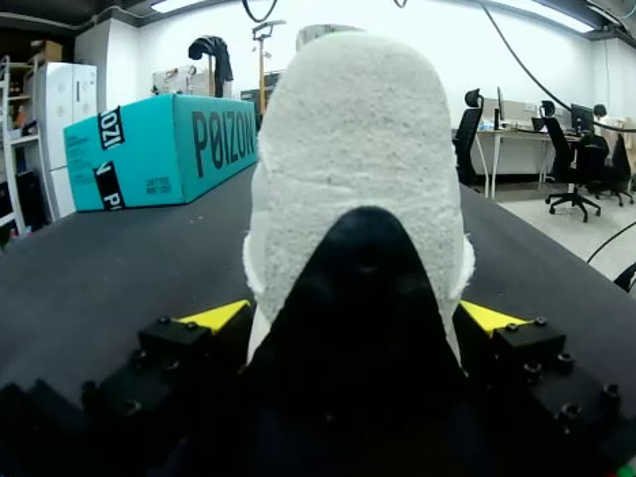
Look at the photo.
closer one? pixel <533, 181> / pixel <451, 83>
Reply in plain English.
Looking at pixel <533, 181> and pixel <451, 83>, the camera sits closer to pixel <451, 83>.

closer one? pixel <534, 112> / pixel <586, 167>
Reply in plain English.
Looking at pixel <534, 112> and pixel <586, 167>, the camera sits closer to pixel <586, 167>.

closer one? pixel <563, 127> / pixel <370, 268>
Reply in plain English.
Looking at pixel <563, 127> and pixel <370, 268>, the camera sits closer to pixel <370, 268>.

